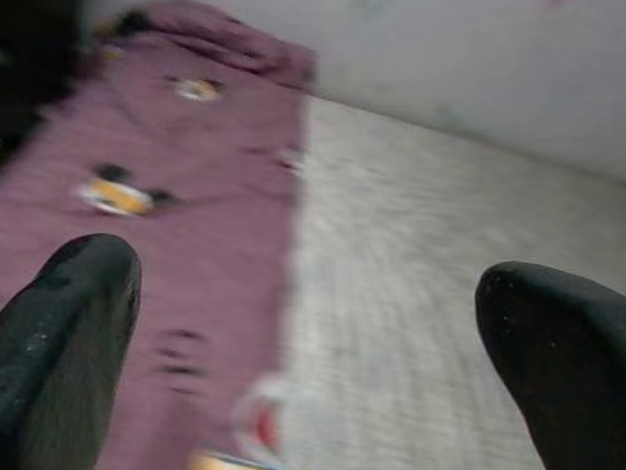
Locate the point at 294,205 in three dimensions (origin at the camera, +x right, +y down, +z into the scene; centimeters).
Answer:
(-3.0, -4.7, 88.4)

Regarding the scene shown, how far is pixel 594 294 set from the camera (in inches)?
3.12

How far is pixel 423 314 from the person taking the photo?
2.497 ft

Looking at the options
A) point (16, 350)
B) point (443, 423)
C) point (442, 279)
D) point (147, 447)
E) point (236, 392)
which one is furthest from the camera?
point (442, 279)

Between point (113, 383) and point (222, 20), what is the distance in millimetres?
1329

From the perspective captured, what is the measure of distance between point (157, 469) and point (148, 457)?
12 millimetres

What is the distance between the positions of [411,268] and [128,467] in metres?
0.559

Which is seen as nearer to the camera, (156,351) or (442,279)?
(156,351)

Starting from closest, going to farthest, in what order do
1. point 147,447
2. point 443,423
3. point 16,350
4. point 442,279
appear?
1. point 16,350
2. point 147,447
3. point 443,423
4. point 442,279

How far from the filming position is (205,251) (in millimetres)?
701

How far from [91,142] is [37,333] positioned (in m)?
0.864

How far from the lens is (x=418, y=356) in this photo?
0.682 meters

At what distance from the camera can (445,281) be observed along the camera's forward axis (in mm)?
856

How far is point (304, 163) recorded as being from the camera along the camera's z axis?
106.5 centimetres

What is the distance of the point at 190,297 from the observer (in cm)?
61.3

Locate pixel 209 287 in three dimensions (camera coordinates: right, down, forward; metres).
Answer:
(-0.121, 0.062, 0.636)

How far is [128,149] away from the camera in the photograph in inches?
34.00

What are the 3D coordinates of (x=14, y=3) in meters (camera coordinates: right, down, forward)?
(-0.541, -0.420, 0.971)

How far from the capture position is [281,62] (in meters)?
1.300

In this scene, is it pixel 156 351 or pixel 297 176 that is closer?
pixel 156 351

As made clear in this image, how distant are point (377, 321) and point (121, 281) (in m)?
0.647

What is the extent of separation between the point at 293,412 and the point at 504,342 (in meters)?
0.481
